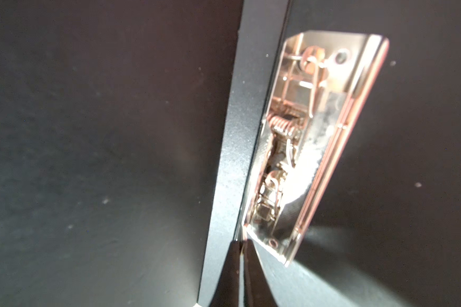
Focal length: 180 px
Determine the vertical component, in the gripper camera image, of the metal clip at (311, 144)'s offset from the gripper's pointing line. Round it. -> up 0.06 m
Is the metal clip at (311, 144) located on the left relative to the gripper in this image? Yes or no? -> no
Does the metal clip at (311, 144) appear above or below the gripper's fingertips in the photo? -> above
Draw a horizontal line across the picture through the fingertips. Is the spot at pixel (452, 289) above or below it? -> below
